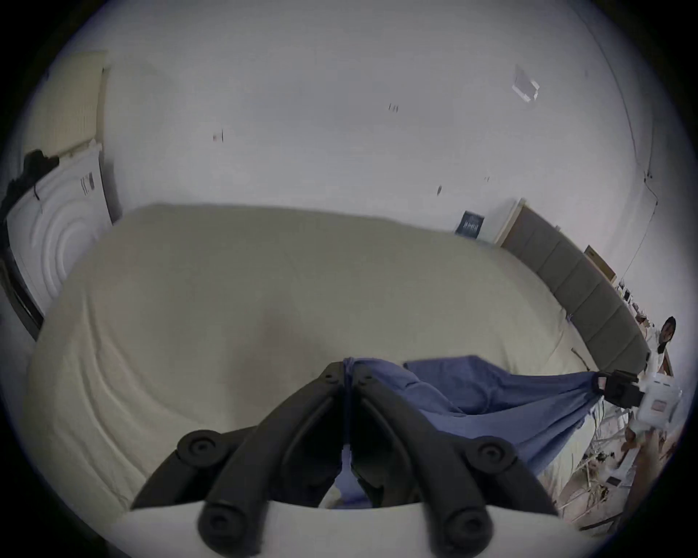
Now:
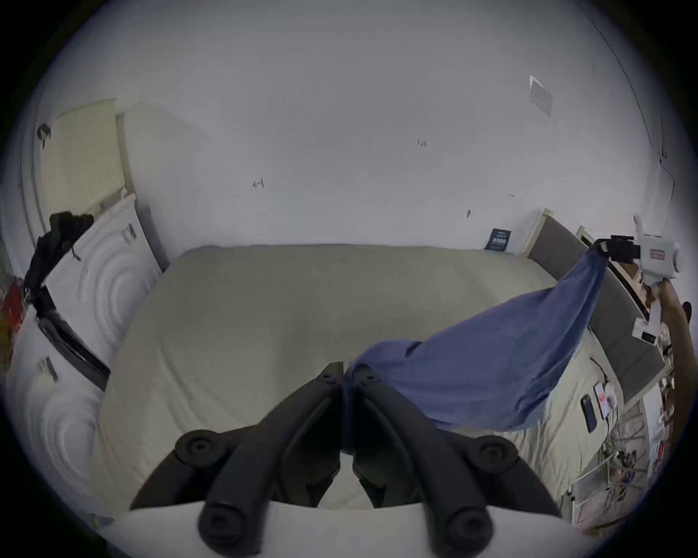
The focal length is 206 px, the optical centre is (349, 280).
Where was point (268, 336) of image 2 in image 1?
[191, 282]
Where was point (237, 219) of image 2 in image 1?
[194, 175]
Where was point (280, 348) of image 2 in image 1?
[200, 294]
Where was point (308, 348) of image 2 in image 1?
[231, 296]
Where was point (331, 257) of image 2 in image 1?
[283, 216]
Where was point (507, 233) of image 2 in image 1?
[480, 219]
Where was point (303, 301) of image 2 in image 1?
[239, 251]
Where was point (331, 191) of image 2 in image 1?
[292, 148]
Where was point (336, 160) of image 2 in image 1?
[301, 117]
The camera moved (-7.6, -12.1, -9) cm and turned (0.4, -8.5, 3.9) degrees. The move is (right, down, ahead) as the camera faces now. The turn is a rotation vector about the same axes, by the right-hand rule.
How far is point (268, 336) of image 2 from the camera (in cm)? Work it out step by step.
In image 1: (191, 282)
Lens distortion: too large to triangulate
Depth ~ 50.9 cm
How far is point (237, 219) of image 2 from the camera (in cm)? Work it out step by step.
In image 1: (194, 175)
Lens distortion: too large to triangulate
Depth ~ 79.9 cm
